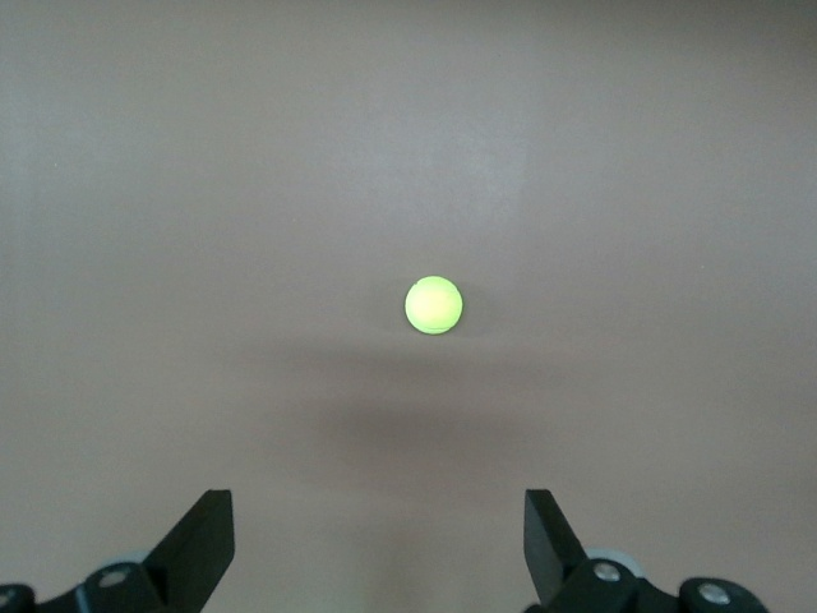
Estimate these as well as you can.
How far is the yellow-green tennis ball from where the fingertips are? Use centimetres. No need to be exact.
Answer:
Approximately 40 cm
